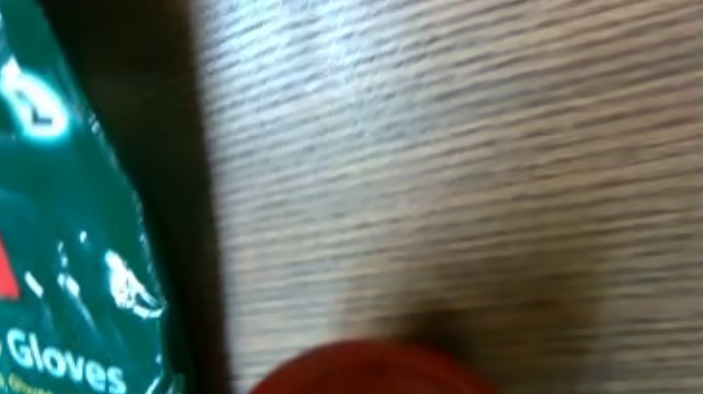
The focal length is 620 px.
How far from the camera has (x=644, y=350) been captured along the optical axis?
110mm

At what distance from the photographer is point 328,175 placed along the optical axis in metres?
0.12

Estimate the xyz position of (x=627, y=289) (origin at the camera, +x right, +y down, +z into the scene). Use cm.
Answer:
(5.0, 1.7, 10.7)

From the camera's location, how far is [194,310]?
15.6cm

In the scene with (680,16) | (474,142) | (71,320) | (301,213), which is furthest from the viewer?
(71,320)

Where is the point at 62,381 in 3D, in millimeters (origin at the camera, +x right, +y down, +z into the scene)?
(-71, 46, 164)

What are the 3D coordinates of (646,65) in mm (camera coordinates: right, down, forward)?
(46, -21, 92)

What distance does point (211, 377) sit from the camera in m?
0.16

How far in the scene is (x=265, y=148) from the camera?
12.8 centimetres

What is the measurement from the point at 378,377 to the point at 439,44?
0.06 m

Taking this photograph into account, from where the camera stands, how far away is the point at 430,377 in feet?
0.36

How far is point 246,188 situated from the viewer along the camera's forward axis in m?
0.13

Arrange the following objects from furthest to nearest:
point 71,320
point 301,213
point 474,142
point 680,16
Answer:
point 71,320, point 301,213, point 474,142, point 680,16

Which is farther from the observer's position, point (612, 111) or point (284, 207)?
point (284, 207)

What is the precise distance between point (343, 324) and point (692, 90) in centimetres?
8.5

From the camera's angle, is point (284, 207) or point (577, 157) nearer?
point (577, 157)

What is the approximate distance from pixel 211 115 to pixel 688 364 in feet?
0.34

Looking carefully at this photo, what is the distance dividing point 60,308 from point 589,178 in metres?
0.12

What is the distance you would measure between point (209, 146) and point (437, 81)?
0.05 meters

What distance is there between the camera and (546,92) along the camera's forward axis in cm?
10.0

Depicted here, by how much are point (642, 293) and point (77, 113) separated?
4.35 inches

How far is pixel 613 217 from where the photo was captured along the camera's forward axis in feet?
0.34
